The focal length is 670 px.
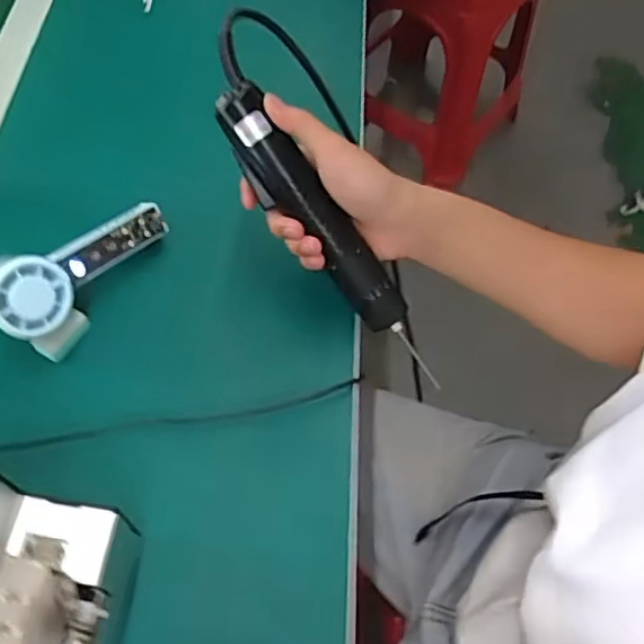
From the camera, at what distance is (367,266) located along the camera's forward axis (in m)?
0.479

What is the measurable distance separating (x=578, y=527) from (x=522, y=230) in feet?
0.642

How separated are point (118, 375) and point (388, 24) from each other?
1.323 meters

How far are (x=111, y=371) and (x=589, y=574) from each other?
0.345m

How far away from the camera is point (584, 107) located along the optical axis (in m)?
1.665

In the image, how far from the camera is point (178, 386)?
50.5 cm

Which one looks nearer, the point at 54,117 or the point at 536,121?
the point at 54,117

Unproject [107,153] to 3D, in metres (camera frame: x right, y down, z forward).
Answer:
(-0.222, -0.175, 0.669)

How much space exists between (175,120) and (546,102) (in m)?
1.262

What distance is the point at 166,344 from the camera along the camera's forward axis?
1.733 ft

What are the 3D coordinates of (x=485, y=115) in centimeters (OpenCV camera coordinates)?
(38.8, -49.5, 158.1)

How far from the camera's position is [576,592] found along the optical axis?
15.88 inches

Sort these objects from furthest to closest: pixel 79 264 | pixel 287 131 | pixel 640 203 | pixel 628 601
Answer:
pixel 640 203, pixel 79 264, pixel 287 131, pixel 628 601

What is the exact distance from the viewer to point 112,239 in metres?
0.511

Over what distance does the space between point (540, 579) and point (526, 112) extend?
1395 millimetres

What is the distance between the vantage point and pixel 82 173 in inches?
26.14

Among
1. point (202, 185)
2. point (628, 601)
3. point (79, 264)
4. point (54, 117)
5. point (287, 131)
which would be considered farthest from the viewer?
point (202, 185)

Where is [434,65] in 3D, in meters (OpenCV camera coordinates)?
(0.289, -0.662, 1.693)

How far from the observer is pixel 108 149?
66.8 centimetres

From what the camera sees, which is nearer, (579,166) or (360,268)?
(360,268)

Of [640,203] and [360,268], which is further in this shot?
[640,203]

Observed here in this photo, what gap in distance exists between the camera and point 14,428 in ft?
1.528

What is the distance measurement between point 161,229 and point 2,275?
0.131 metres
